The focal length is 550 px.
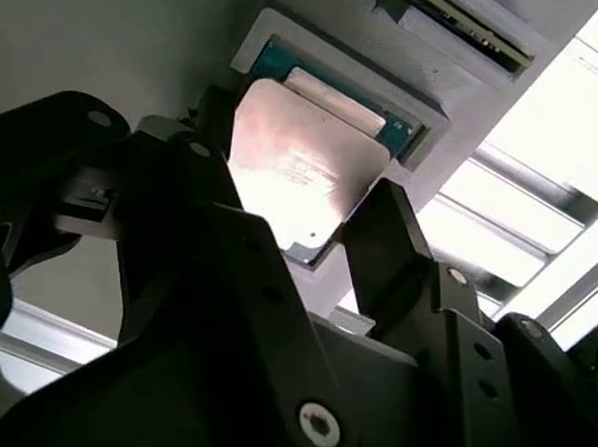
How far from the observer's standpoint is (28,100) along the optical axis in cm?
14.9

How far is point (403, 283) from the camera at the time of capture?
0.132 m

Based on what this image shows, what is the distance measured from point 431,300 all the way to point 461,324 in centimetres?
1.3

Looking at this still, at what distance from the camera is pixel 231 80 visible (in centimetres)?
14.9

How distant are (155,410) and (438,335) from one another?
0.181ft

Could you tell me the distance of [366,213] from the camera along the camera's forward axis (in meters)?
0.155

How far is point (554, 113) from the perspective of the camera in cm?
16.4

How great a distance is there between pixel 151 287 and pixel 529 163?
0.127m

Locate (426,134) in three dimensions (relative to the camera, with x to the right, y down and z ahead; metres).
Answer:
(0.033, -0.024, 0.147)

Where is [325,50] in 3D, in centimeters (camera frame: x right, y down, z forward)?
(0.6, -4.3, 13.3)

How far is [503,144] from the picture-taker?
0.169 m

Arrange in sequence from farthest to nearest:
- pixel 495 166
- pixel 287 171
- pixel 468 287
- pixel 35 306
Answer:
pixel 35 306
pixel 495 166
pixel 287 171
pixel 468 287

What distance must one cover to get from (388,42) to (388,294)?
6.6 centimetres

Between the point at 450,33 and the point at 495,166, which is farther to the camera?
the point at 495,166

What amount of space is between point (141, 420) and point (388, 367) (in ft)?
0.141

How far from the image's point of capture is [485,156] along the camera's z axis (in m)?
0.171

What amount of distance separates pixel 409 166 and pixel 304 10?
0.050 m

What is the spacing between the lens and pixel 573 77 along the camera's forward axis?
0.158 m

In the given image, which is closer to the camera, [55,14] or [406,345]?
[406,345]

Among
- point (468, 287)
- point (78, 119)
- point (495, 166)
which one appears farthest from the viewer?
point (495, 166)

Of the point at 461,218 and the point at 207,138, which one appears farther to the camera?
the point at 461,218

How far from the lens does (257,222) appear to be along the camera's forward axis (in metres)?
0.098

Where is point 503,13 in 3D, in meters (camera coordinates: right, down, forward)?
(0.044, -0.045, 0.117)
